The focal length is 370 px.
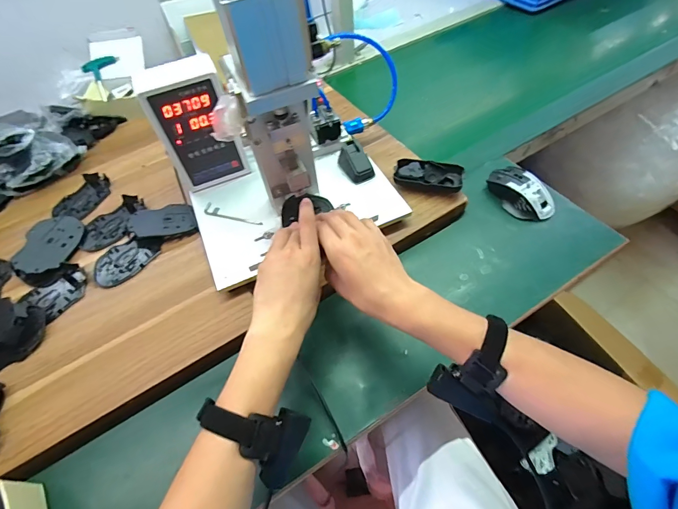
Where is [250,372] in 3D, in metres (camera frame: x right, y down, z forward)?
(-0.084, 0.111, 0.350)

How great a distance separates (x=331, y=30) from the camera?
86.8 centimetres

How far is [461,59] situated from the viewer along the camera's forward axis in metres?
1.321

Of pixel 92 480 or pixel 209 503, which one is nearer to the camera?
pixel 209 503

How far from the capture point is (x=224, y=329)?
503mm

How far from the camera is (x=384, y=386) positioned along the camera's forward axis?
0.467 meters

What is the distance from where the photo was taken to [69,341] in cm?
50.6

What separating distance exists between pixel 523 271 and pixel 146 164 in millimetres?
686

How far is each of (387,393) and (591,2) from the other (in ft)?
3.720

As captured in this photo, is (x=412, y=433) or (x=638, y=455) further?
(x=412, y=433)

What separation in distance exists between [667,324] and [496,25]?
1.162 metres

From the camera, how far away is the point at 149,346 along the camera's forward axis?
48.9 centimetres

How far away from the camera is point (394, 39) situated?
3.286 feet

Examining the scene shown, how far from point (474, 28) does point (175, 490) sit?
1.411m

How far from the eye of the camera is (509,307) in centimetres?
50.8

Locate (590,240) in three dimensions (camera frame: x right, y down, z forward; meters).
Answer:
(0.394, -0.021, 0.578)

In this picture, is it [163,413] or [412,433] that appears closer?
[163,413]

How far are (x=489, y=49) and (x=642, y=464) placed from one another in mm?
1301

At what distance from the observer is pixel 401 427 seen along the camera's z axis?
0.566m

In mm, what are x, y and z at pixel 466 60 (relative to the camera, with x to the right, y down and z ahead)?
(455, -688, 1313)

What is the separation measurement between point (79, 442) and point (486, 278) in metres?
0.566

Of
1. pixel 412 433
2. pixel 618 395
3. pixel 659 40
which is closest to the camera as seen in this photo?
pixel 618 395

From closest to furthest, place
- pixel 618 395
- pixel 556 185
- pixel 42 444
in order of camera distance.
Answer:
pixel 618 395
pixel 42 444
pixel 556 185
